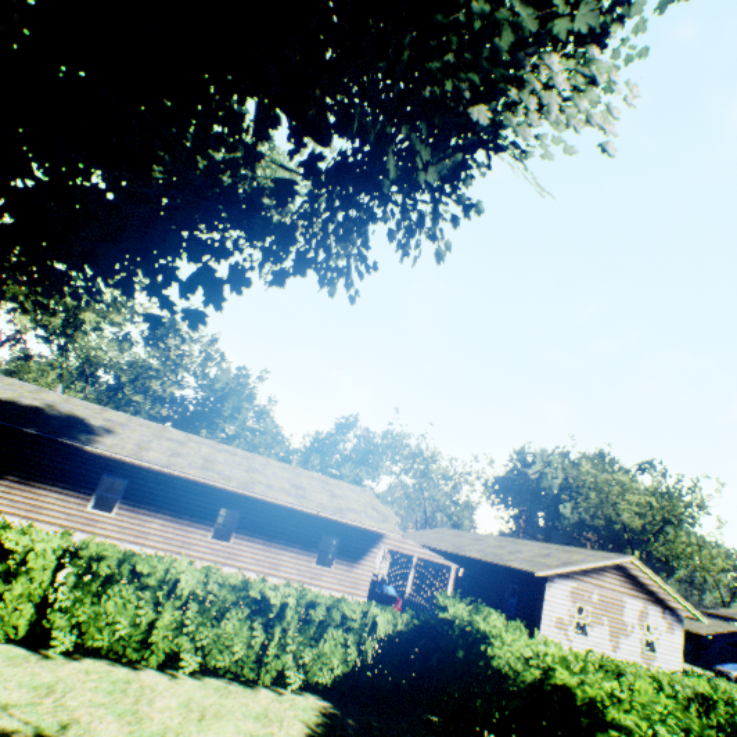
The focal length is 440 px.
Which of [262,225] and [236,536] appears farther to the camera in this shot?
[236,536]

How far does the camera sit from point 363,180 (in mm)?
10675

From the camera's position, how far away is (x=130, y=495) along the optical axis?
19181 mm

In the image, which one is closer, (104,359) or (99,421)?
(99,421)

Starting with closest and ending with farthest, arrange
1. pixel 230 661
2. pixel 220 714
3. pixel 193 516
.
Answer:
pixel 220 714
pixel 230 661
pixel 193 516

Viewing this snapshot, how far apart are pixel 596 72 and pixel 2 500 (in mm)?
23488

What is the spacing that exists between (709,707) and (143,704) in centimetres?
1791

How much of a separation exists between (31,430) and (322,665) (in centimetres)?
1480

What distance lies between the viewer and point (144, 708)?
25.8 ft

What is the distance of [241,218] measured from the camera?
11501mm

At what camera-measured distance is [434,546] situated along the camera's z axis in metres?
31.3

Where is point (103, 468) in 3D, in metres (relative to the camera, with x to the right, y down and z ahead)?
(-11.33, 4.36, 19.11)

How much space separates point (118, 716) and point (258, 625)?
339 centimetres

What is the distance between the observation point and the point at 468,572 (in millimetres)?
28246

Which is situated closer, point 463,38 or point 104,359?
point 463,38

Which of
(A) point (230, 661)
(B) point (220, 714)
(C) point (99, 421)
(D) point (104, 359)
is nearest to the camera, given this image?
(B) point (220, 714)

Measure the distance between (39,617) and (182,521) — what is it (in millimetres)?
10024

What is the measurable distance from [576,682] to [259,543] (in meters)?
17.4

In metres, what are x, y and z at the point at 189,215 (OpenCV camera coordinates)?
(-4.32, -3.66, 11.16)

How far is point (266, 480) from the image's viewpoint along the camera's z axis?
72.5ft

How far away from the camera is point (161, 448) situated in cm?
2099

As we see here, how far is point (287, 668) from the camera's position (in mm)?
10193

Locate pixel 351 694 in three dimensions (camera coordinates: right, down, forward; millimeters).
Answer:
(-450, 8631, 11158)
